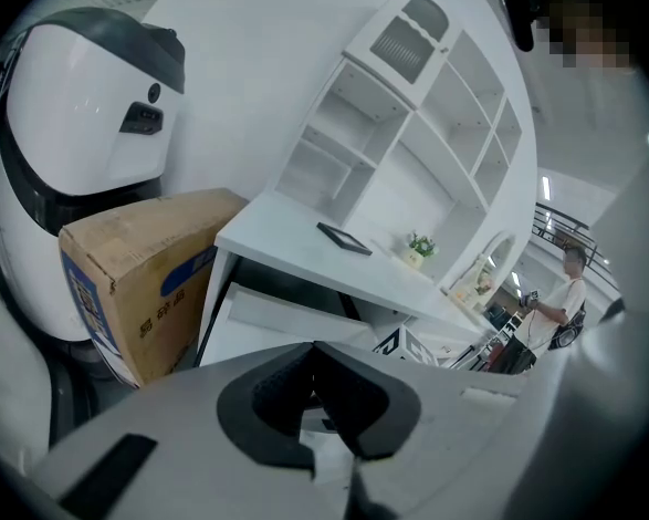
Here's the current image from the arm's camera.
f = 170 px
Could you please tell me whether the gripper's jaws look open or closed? They look closed at the tips.
If you measured straight from the spot at [259, 315] to the small potted plant at [417, 245] with a ruler, what would you get? Roughly is fine. approx. 81 cm
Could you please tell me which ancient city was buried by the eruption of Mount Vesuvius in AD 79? The Roman city of Pompeii was buried by that eruption, along with nearby towns such as Herculaneum.
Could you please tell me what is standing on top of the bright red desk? The desk is actually white rather than red, and a small potted plant and a dark, flat rectangular object are on it.
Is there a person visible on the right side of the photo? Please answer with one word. Yes
How far from the camera would you say the small potted plant at [417, 245] is? Roughly is fine. approx. 80 cm
